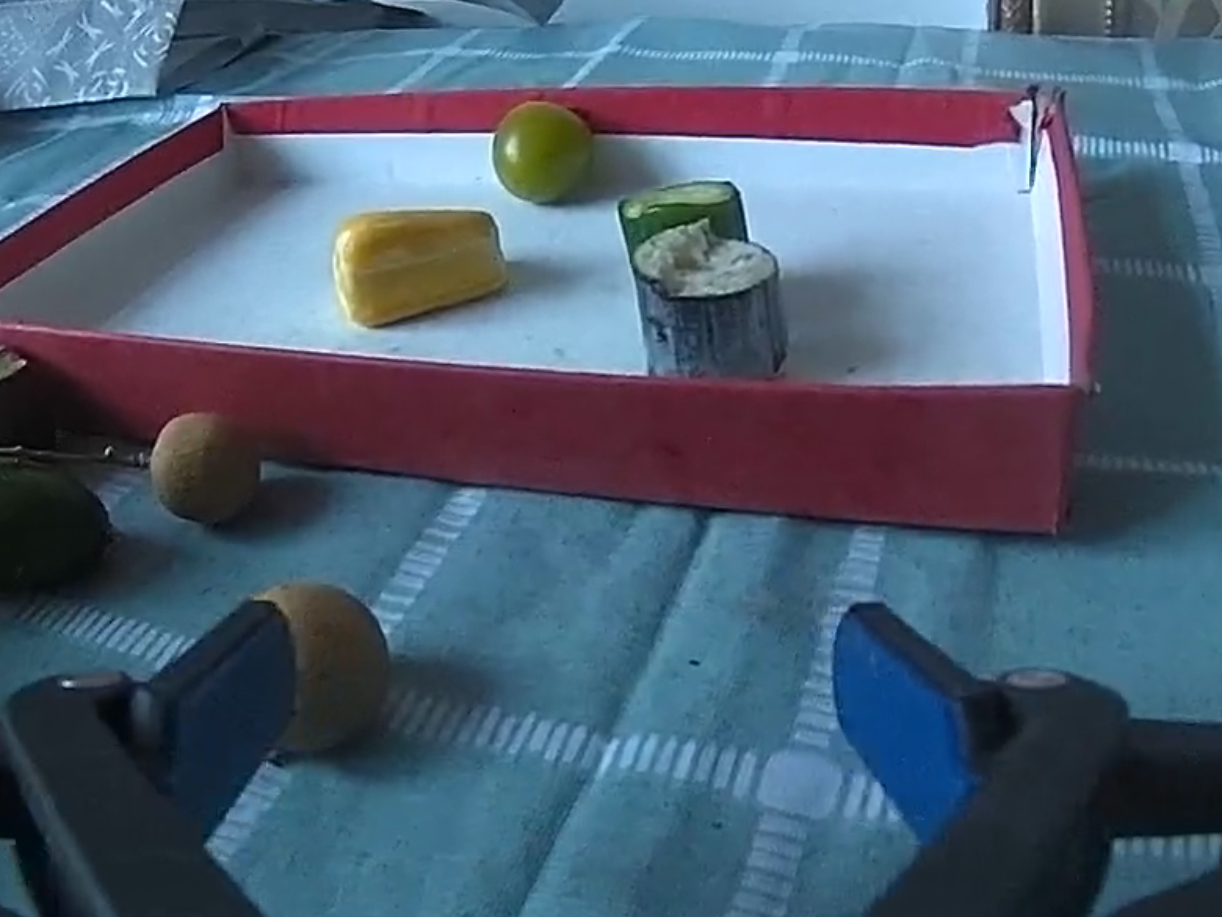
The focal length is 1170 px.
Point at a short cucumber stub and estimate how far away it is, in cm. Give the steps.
Pixel: (669, 206)
Edges: (620, 220), (743, 208)
Apparent size = √((743 − 620)² + (220 − 208)²) = 124 px
Real size ≈ 3.2 cm
Depth = focal length × real size ÷ apparent size = 1170 × 3.2 ÷ 124 = 30.2 cm
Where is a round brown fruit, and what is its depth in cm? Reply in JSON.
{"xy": [339, 645], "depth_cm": 19.1}
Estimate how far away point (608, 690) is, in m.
0.204
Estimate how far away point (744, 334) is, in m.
0.271
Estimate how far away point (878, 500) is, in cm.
22.8
